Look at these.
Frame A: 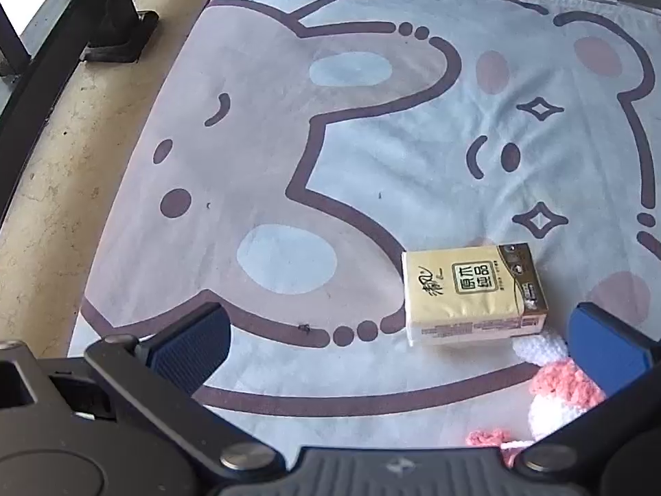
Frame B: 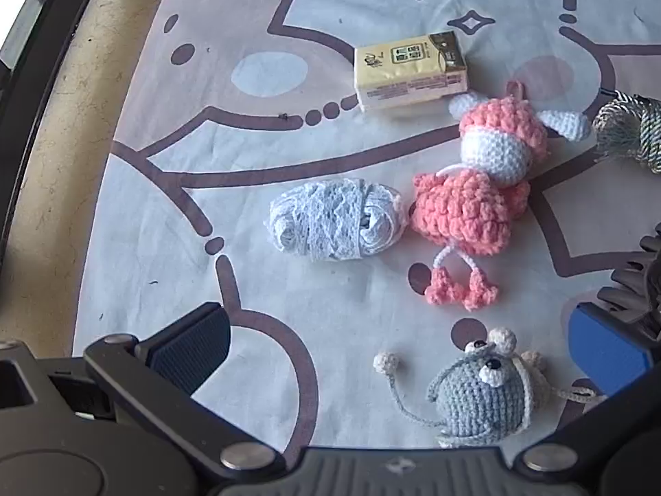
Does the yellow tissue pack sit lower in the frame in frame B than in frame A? no
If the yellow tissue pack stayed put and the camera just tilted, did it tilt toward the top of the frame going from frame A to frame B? no
